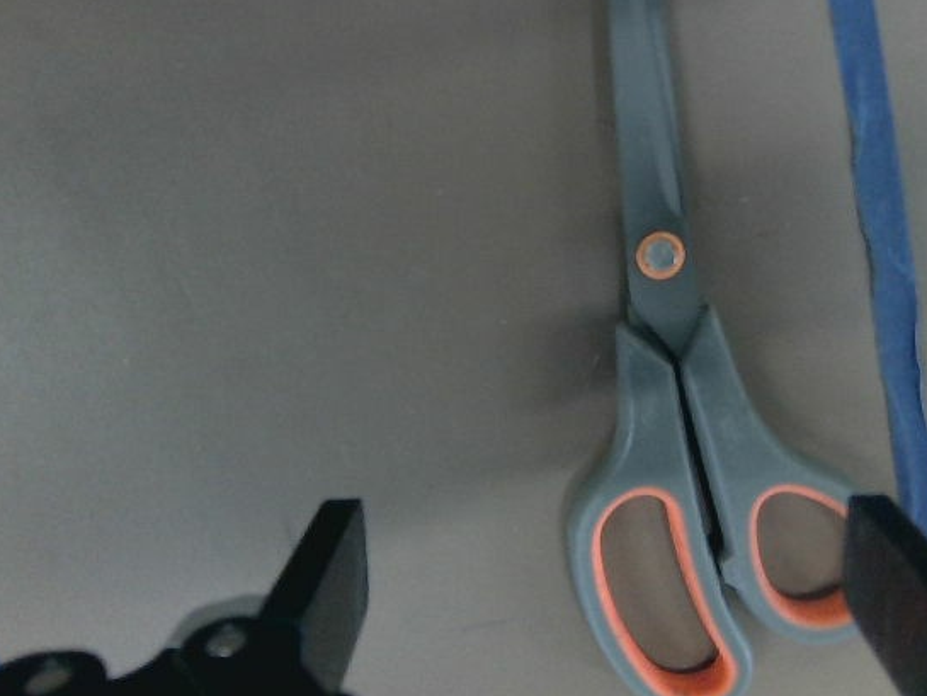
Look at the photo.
the handle located at <645, 465> from gripper fingertips: 0.033 m
the blade located at <667, 303> offset left or right: right 0.017 m
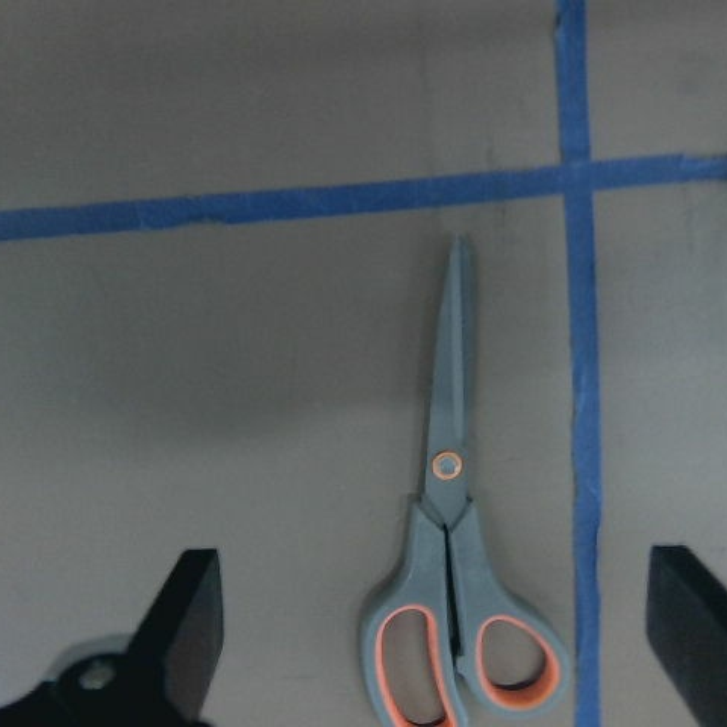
the blade located at <447, 491> from gripper fingertips: 0.092 m
the handle located at <483, 605> offset left or right: right 0.028 m
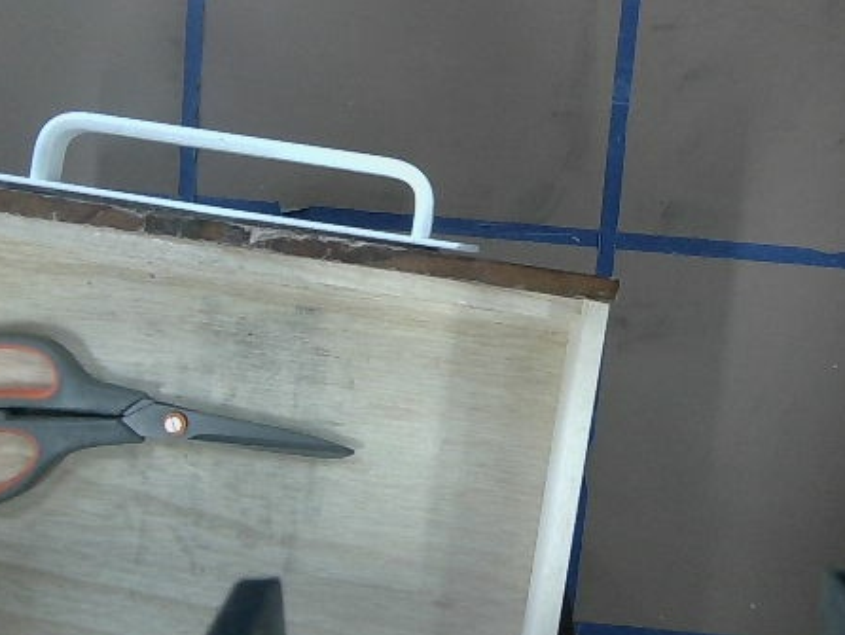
the handle located at <48, 440> from gripper fingertips: 0.305 m
